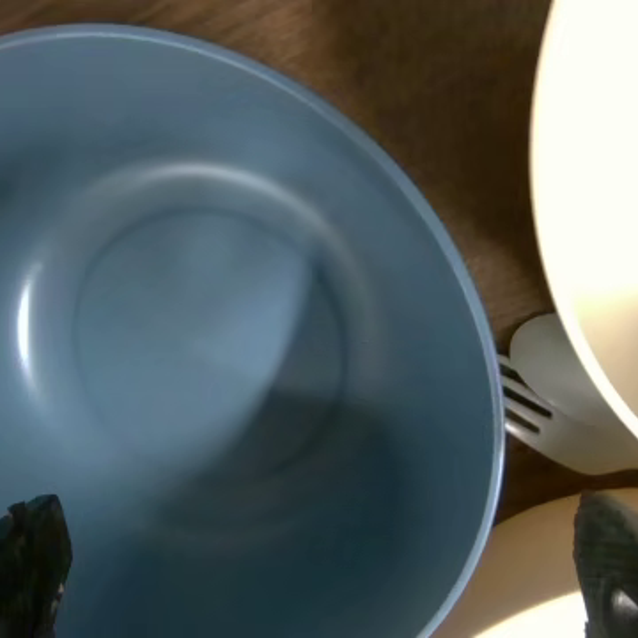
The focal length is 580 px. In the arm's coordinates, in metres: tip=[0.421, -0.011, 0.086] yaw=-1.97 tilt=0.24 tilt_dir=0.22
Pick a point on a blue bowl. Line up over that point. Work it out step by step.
Blue bowl: pixel (137, 316)
Where the gripper would land: (348, 361)
Gap right in the image ≈ -0.070 m
Gap up in the image ≈ 0.012 m
Image right, in the arm's axes = (cos(yaw), sin(yaw)) = (cos(-1.97), sin(-1.97)) = (-0.389, -0.921)
Image up, in the arm's axes = (-sin(yaw), cos(yaw)) = (0.921, -0.389)
Move = gap right * image right + gap up * image up = -0.070 * (-0.389, -0.921) + 0.012 * (0.921, -0.389) = (0.038, 0.060) m
Goal = tip + move = (0.421, -0.011) + (0.038, 0.060) = (0.459, 0.049) m
Distance to move = sqrt(0.038^2 + 0.060^2) = 0.071 m
Lined up already (within 0.02 m)? 0.071 >= 0.02, so no
